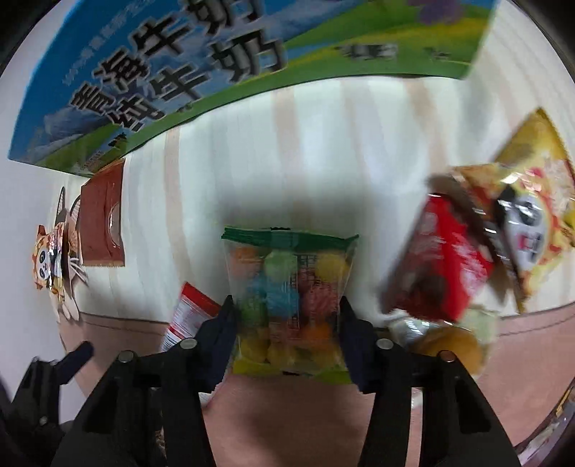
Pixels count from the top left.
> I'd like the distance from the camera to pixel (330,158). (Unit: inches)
4.8
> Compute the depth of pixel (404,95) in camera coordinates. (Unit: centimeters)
10.5
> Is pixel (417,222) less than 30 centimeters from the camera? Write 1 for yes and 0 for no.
1
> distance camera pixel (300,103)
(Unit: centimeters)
12.3
